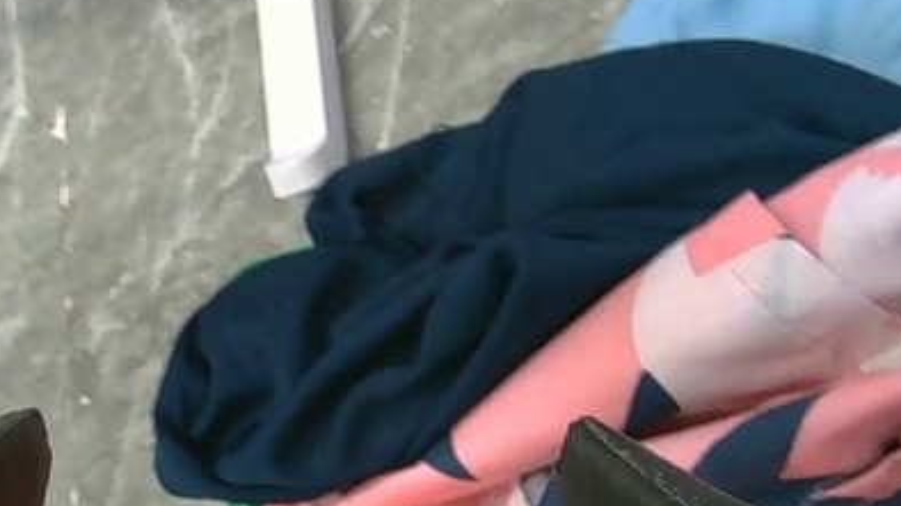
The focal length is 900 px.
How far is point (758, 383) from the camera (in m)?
0.190
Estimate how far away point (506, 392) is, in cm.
21.8
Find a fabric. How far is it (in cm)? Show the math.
Position in the image: (319, 376)
Opposite edges: (156, 466), (773, 48)
Apparent span = √((773 − 156)² + (466 − 48)²) = 745 px
Actual span ≈ 20.3 cm
Depth = focal length × actual span ÷ apparent span = 900 × 20.3 ÷ 745 = 24.5 cm
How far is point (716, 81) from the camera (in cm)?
23.0
